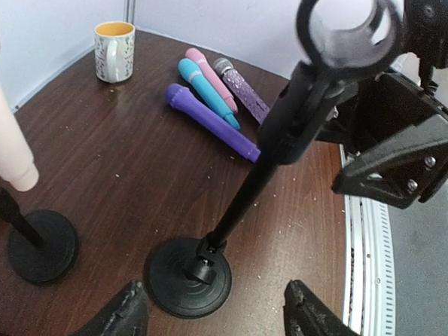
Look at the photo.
Prompt: how far till the fingertips are even with the lilac microphone near <179, 96>
(Unit: centimetres) Format: JSON
Response: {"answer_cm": 42.9}

Prompt: Distance, please: fingertips to the cream microphone near <13, 154>. (Unit: centimetres) Format: JSON
Response: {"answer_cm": 15.1}

Prompt: how far left right up down to get on the lilac microphone near <179, 96>
(Unit: centimetres) Format: JSON Count left and up as positive.
Response: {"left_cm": 7.3, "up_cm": 0.6}

